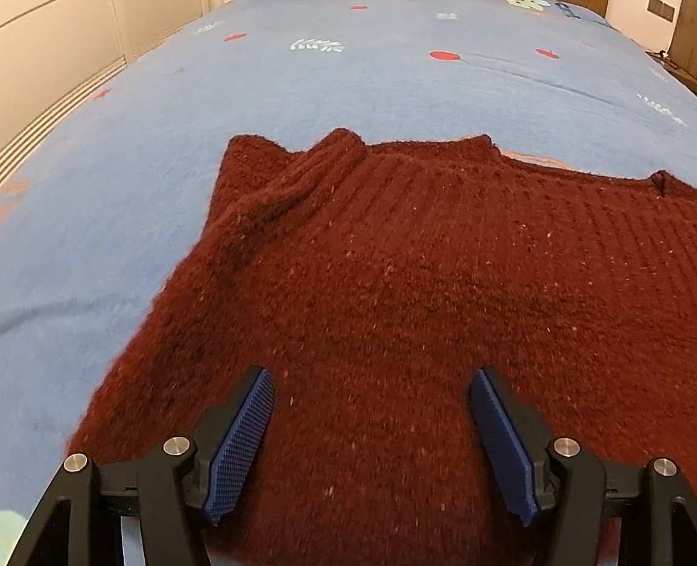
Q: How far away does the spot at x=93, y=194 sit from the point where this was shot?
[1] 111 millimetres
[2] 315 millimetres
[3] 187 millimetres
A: 2
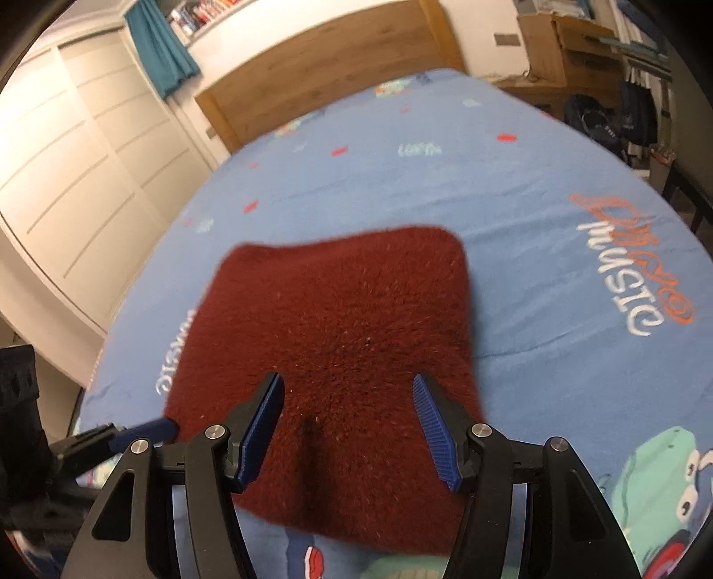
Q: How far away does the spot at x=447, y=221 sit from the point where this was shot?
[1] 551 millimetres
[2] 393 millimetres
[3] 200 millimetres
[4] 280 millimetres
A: 4
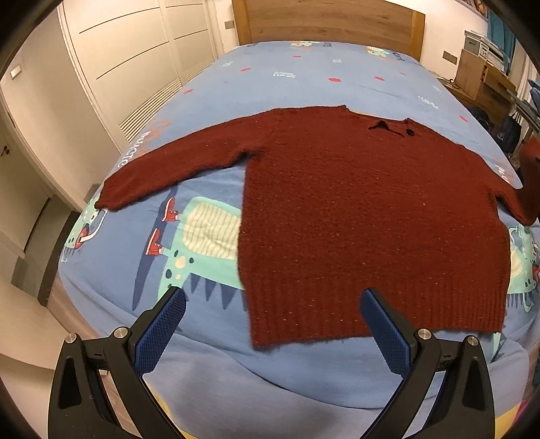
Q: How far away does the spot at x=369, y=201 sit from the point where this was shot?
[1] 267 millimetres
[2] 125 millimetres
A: 1
